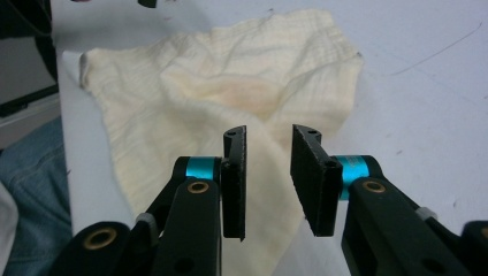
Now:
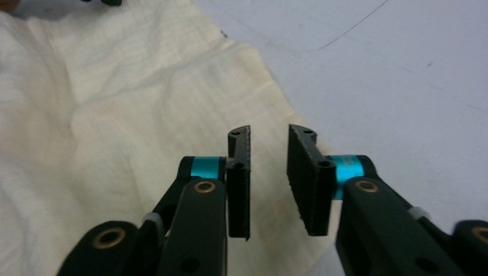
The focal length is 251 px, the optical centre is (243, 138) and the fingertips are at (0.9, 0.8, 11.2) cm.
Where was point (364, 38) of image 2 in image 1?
[430, 71]
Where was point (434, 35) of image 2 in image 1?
out of view
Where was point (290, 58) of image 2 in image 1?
[368, 78]
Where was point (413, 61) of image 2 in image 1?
[472, 93]
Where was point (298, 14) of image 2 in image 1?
[375, 46]
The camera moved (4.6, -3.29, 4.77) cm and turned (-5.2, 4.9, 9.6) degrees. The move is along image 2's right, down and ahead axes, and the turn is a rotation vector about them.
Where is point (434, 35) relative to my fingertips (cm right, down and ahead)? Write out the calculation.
Match in image 1: out of view, so can't triangulate
Estimated depth ≈ 16.1 cm
Right of the camera ≈ 12.4 cm
Down from the camera ≈ -6.7 cm
From the fingertips = (right, down, depth) − fingertips = (12.4, -6.7, 16.1) − (0.9, 0.8, 11.2) = (11.5, -7.5, 4.9) cm
Between the fingers? no
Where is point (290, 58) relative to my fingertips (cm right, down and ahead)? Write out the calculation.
Match in image 1: (368, 78)
Lens distortion: small
Without the rotation = (368, 78) rotated by (5.2, -4.9, -9.6) degrees = (332, 38)
Disparity in x = 332 − 290 = 42 px
Pixels from centre = 332 − 243 = 89 px
Depth = (focal length × move right − pixels from centre × move ahead) ÷ disparity = (251 × 4.6 − 89 × 4.77) ÷ 42 = (1154.6 − 424.53) ÷ 42 = 730.07 ÷ 42 = 17.4 cm
Right of the camera = (x − centre x) × depth ÷ focal length = (290 − 243) × 17.4 ÷ 251 = 3.3 cm
Down from the camera = (y − centre y) × depth ÷ focal length = (58 − 138) × 17.4 ÷ 251 = -5.5 cm
From the fingertips = (right, down, depth) − fingertips = (3.3, -5.5, 17.4) − (0.9, 0.8, 11.2) = (2.4, -6.3, 6.2) cm
Between the fingers? no
